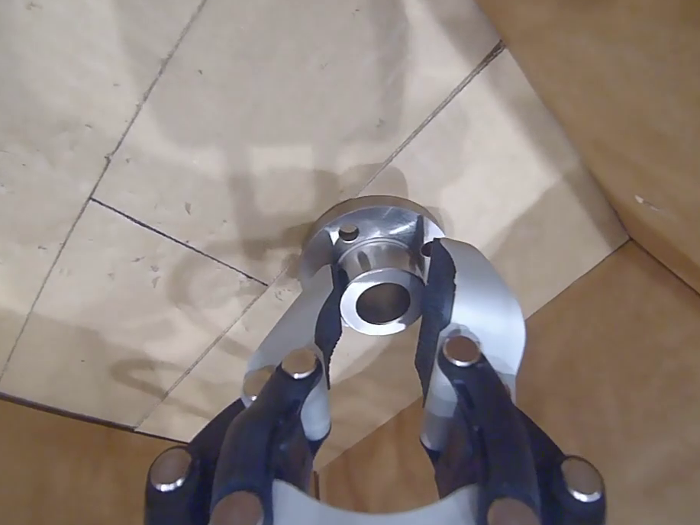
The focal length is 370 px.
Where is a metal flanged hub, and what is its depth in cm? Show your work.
Position in the image: (376, 239)
Opposite edges: (348, 325), (386, 196)
Size in the image = √((386 - 348)² + (325 - 196)²) = 134 px
Physical size ≈ 4.4 cm
Distance from the camera = focal length · physical size / size in the image = 370 · 4.4 / 134 = 12.1 cm
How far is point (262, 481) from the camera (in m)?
0.062
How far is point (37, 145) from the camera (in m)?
0.092
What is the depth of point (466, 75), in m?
0.103
